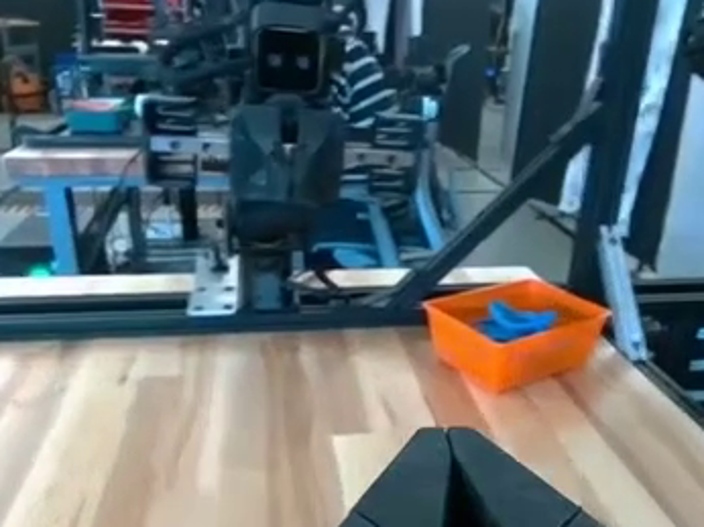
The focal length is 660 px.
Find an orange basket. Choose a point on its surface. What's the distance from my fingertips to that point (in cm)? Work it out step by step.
Where the fingertips would meet: at (452, 460), depth ≈ 11.0 cm
Orange basket: at (515, 363), depth ≈ 59.0 cm
Ahead = object depth − fingertip depth = 59.0 − 11.0 = 48.0 cm
Right of the fingertips ≈ 10.1 cm
Down from the fingertips ≈ -0.3 cm
Straight-line distance = √(ahead² + right² + down²) = √(48.0² + 10.1² + (-0.3)²) = 49.1 cm
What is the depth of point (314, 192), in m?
0.408
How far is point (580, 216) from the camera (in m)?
0.727
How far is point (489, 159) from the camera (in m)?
4.449
